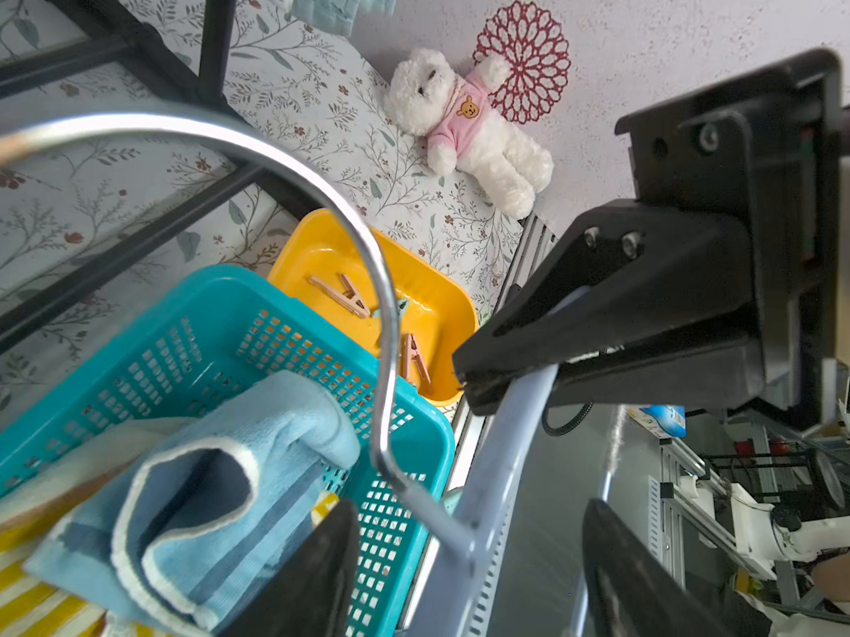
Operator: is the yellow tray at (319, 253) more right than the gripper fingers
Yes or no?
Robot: no
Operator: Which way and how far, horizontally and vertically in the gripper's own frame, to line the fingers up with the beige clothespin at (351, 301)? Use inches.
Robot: 6.0 inches left, 3.6 inches down
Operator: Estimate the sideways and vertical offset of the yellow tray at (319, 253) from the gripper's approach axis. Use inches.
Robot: 7.4 inches left, 1.7 inches down
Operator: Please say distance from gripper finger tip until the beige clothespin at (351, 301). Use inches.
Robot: 14.7 inches
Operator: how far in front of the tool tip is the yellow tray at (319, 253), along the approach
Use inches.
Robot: 13.9 inches
